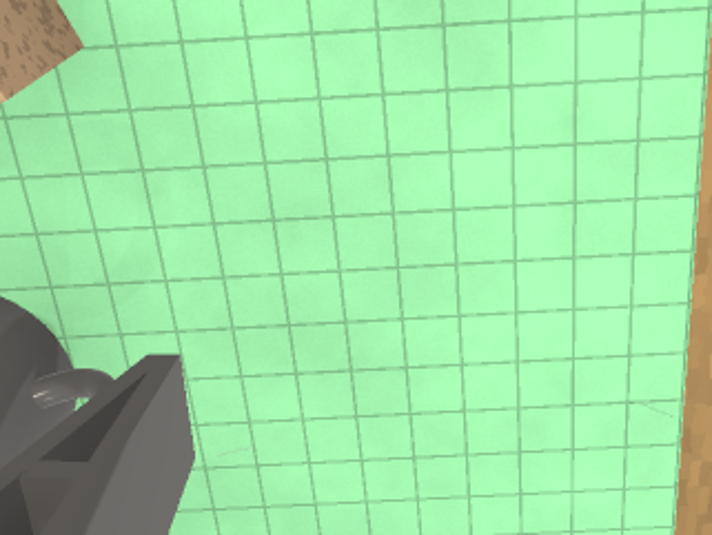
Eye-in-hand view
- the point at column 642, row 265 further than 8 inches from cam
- Yes
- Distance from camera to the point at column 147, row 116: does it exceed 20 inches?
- No
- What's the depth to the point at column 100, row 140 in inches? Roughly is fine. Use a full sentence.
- Relative to the camera, the point at column 100, row 140 sits at a depth of 12 inches.
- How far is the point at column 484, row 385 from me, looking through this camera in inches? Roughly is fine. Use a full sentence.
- The scene depth at the point at column 484, row 385 is 13 inches.
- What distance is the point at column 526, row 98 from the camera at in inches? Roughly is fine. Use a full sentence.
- The camera sees the point at column 526, row 98 at a depth of 12 inches.
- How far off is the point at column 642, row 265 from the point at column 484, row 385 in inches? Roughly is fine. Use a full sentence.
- The real-world distance between the point at column 484, row 385 and the point at column 642, row 265 is approximately 3 inches.
